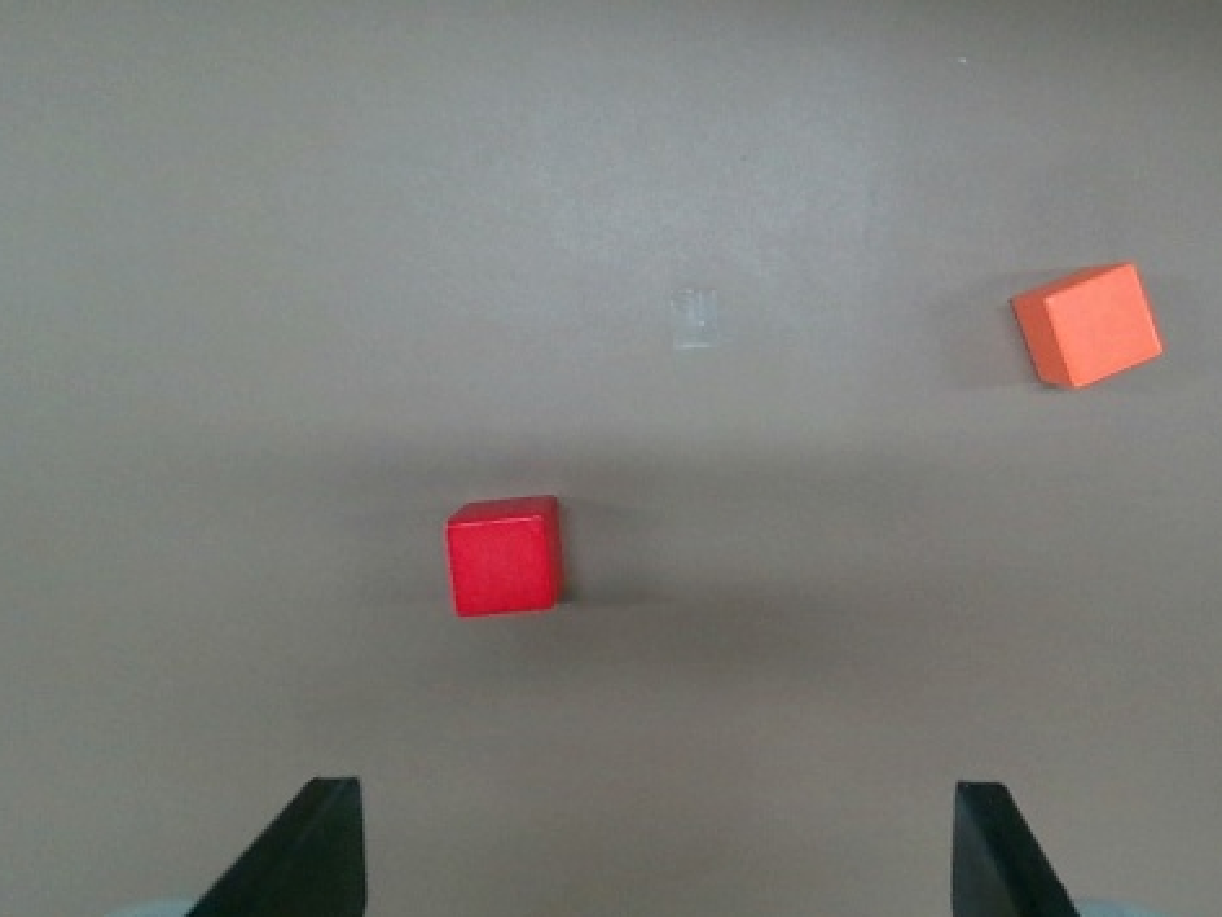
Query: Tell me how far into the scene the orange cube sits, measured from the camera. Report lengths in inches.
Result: 20 inches
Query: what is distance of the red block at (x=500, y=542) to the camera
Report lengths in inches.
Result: 19 inches
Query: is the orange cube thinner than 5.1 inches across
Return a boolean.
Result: true
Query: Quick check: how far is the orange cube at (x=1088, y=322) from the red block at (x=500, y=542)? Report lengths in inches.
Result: 12 inches
